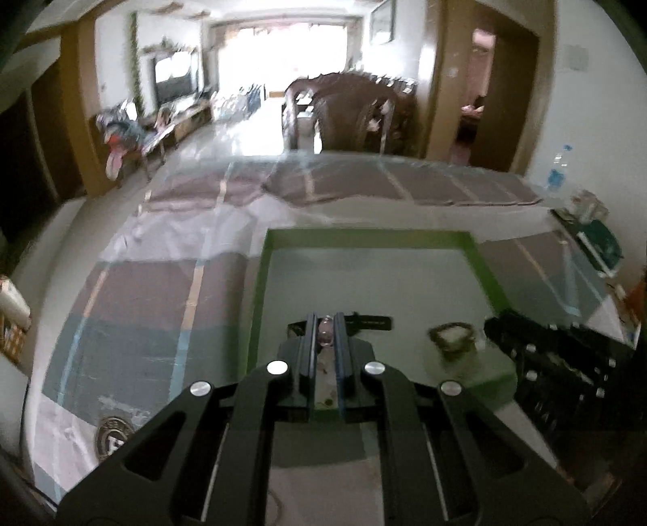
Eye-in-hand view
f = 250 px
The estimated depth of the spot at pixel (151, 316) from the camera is 10.6 inches.
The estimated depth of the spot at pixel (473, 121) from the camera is 129.7 inches.
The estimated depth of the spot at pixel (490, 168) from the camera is 99.6 inches.
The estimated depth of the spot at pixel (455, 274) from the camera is 12.0 inches.
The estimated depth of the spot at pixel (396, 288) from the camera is 11.8 inches.
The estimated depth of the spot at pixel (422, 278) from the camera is 12.1 inches.
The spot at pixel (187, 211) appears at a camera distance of 17.2 inches.
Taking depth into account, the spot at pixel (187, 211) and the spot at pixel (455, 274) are 19.1 inches apart.
